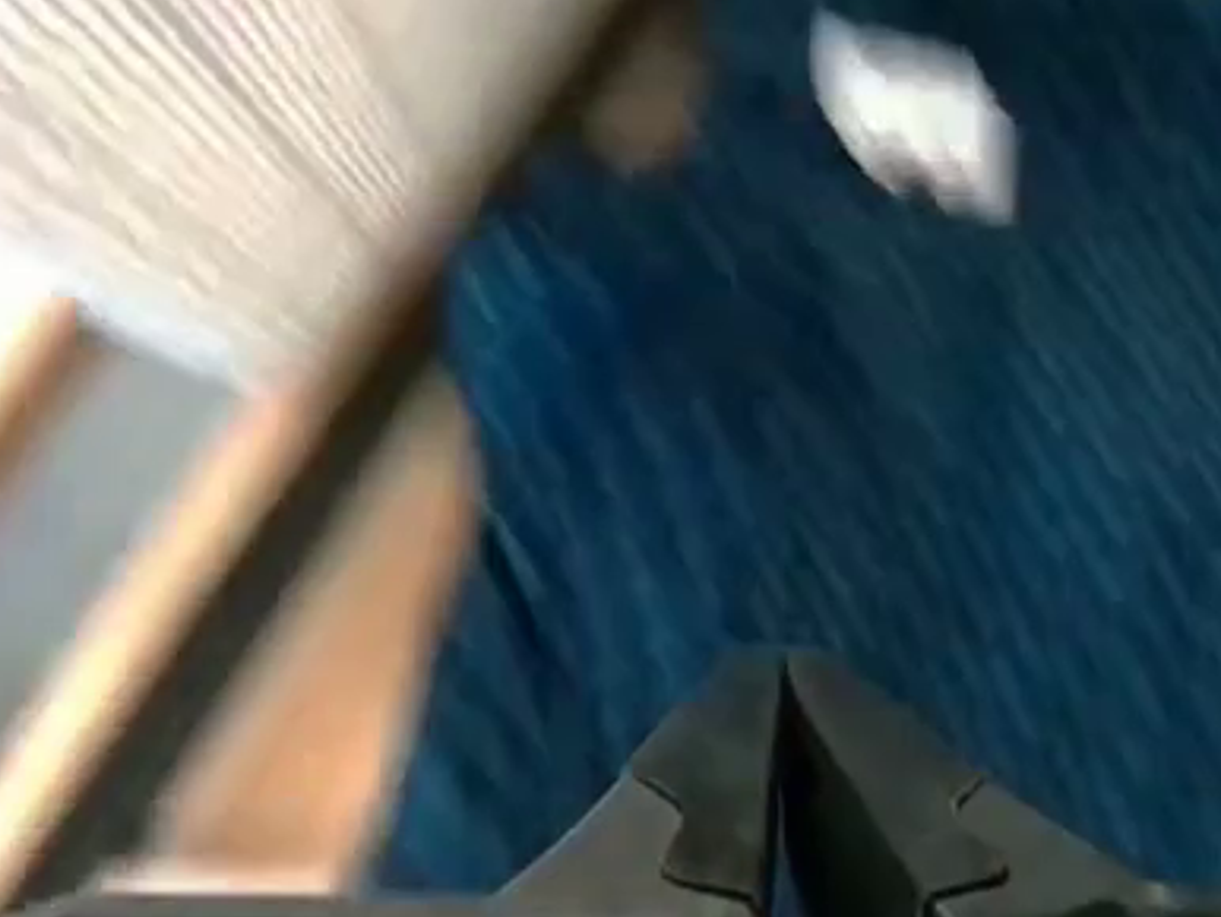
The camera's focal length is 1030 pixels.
Suppose another picture is butted against this photo's left edge. Is the white tag at (918, 118) nearer that shared border than the opposite edge? Format: JSON

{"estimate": "no"}

If the image centre were the origin and the x-axis pointed left, would the white tag at (918, 118)'s x value be negative or positive? Format: JSON

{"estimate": "negative"}

